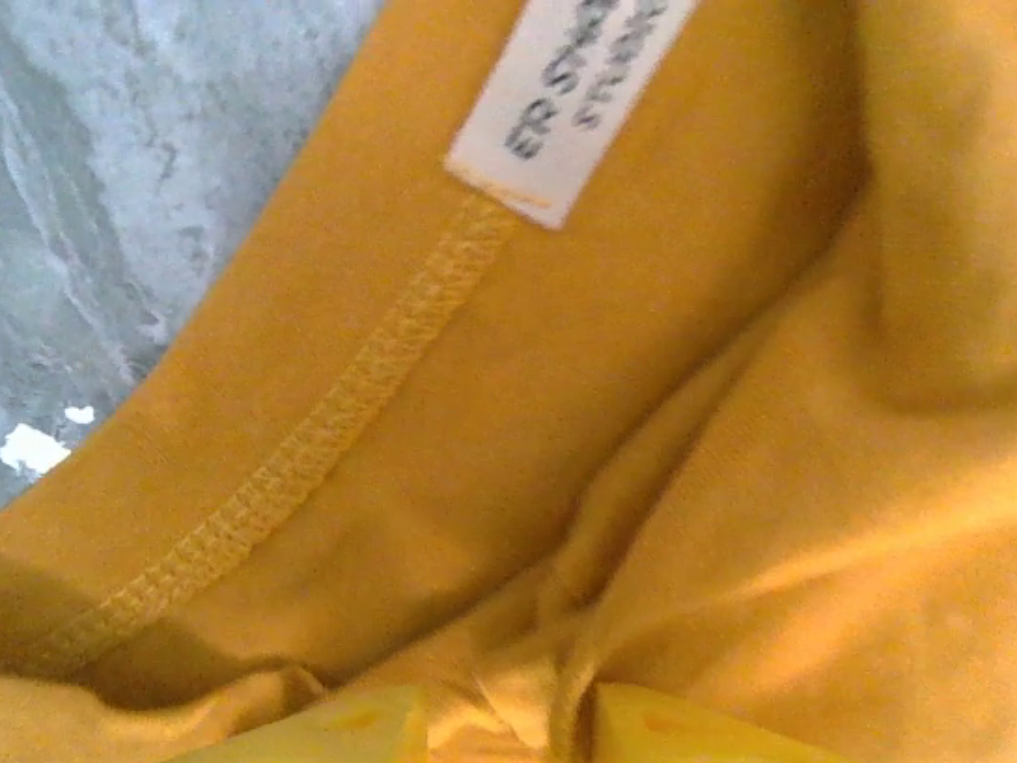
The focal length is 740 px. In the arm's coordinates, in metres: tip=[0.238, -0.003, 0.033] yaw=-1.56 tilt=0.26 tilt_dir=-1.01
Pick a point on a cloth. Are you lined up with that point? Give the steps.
Cloth: pixel (732, 443)
Going straight down, the gripper lands at: (508, 724)
Gap right in the image ~ 0.026 m
Gap up in the image ~ 0.036 m
Image right, in the arm's axes = (cos(yaw), sin(yaw)) = (cos(-1.56), sin(-1.56)) = (0.011, -1.000)
Image up, in the arm's axes = (-sin(yaw), cos(yaw)) = (1.000, 0.011)
Move = gap right * image right + gap up * image up = 0.026 * (0.011, -1.000) + 0.036 * (1.000, 0.011) = (0.036, -0.026) m
Target = tip + move = (0.238, -0.003) + (0.036, -0.026) = (0.274, -0.029) m
Distance to move = sqrt(0.036**2 + (-0.026)**2) = 0.044 m
Lined up (within 0.02 m)? 0.044 >= 0.02, so no
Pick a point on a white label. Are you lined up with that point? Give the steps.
White label: pixel (577, 64)
Going straight down, the gripper lands at: (508, 724)
Gap right in the image ~ 0.011 m
Gap up in the image ~ 0.078 m
Image right, in the arm's axes = (cos(yaw), sin(yaw)) = (cos(-1.56), sin(-1.56)) = (0.011, -1.000)
Image up, in the arm's axes = (-sin(yaw), cos(yaw)) = (1.000, 0.011)
Move = gap right * image right + gap up * image up = 0.011 * (0.011, -1.000) + 0.078 * (1.000, 0.011) = (0.078, -0.010) m
Target = tip + move = (0.238, -0.003) + (0.078, -0.010) = (0.316, -0.013) m
Distance to move = sqrt(0.078**2 + (-0.010)**2) = 0.079 m
Lined up (within 0.02 m)? 0.079 >= 0.02, so no
